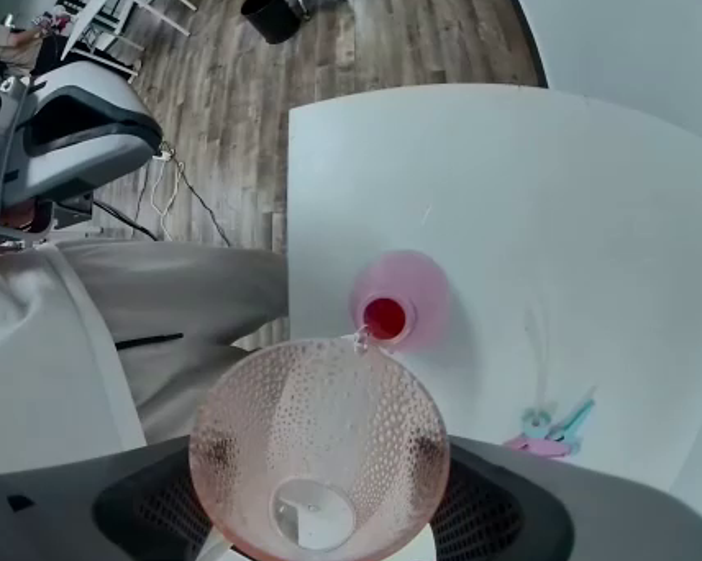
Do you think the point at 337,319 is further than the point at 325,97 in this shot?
No

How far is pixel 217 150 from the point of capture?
130.2 cm

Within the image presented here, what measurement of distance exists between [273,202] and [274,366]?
125.9 cm

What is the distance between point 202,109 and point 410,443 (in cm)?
199.3

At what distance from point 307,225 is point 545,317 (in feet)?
0.916

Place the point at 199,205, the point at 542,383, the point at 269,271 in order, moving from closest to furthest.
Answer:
1. the point at 542,383
2. the point at 269,271
3. the point at 199,205

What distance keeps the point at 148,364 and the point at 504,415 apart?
0.398 metres

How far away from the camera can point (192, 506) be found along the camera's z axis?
4.8cm

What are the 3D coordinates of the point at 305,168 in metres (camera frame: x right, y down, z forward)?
(-0.052, -0.138, 0.292)

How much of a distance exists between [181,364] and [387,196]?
307 millimetres

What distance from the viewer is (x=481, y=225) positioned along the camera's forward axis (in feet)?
0.791

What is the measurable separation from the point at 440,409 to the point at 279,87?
158.5 centimetres

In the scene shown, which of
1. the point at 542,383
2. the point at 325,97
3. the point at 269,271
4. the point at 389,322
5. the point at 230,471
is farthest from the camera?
the point at 325,97

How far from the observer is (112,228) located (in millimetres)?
1482

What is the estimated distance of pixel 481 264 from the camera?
24.3cm

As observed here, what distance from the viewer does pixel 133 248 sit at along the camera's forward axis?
0.265m

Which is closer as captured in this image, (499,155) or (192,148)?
(499,155)

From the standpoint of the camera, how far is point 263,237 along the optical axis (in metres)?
1.226

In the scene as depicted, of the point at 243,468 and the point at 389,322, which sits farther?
the point at 389,322

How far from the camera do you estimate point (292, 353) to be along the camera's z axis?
74 mm

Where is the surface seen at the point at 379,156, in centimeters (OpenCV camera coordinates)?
(3.3, -13.7, 26.8)

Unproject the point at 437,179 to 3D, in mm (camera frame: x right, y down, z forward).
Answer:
(90, -106, 252)

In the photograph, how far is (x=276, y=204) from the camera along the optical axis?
47.18 inches
